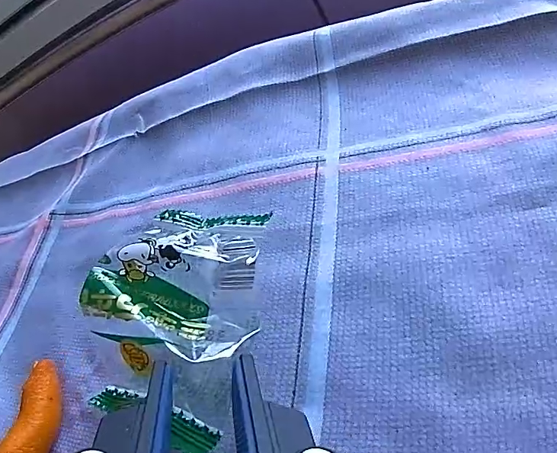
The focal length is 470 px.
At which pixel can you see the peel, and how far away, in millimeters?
(32, 434), 137 millimeters

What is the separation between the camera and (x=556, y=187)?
5.39 inches

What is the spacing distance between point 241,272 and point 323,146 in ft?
0.28

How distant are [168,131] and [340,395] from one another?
18.6 centimetres

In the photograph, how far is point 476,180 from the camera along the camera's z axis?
0.15m

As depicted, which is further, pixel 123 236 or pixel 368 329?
pixel 123 236

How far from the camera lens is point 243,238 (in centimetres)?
14.1

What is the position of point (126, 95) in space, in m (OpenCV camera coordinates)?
(-0.186, -0.167, 0.551)

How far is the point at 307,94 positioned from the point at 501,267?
0.440 ft

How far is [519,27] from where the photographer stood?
191 millimetres

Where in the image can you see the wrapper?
(173,289)

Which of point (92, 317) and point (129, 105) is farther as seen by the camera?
point (129, 105)

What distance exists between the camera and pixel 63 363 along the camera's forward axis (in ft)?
0.57

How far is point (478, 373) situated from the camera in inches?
4.41

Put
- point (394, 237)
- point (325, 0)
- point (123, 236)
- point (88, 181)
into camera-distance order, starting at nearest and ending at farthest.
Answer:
point (394, 237), point (123, 236), point (88, 181), point (325, 0)

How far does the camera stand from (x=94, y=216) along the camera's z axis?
236mm

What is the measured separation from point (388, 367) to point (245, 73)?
0.19m

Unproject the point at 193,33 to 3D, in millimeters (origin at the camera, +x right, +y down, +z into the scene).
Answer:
(-93, -227, 511)

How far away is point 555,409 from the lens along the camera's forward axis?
0.10 metres
